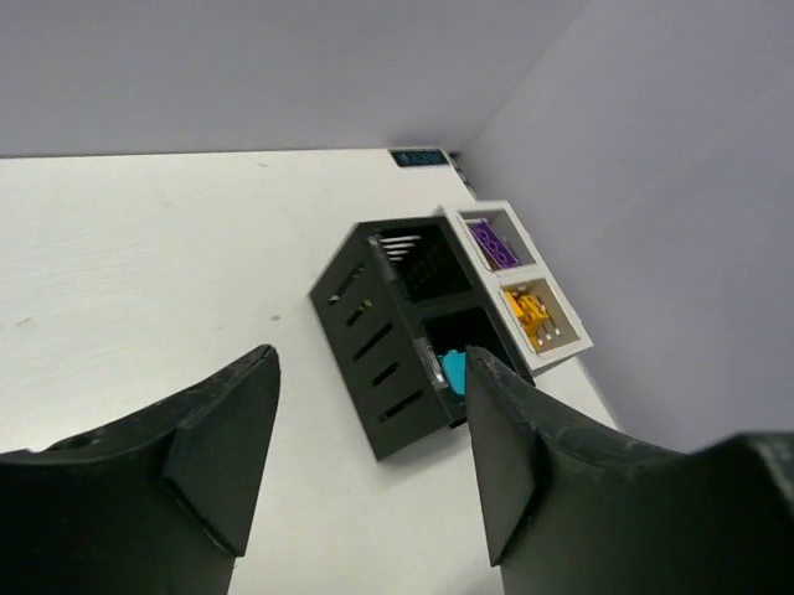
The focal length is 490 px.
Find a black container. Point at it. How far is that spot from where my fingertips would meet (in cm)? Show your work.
Where the fingertips would meet: at (370, 357), depth ≈ 14.9 cm
Black container: at (401, 298), depth ≈ 40.9 cm
Ahead = object depth - fingertip depth = 40.9 - 14.9 = 26.0 cm
Right of the fingertips ≈ 1.7 cm
Down from the fingertips ≈ -2.0 cm
Distance = √(ahead² + right² + down²) = √(26.0² + 1.7² + (-2.0)²) = 26.1 cm
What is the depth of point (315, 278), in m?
0.539
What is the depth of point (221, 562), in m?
0.101
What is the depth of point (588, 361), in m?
0.725
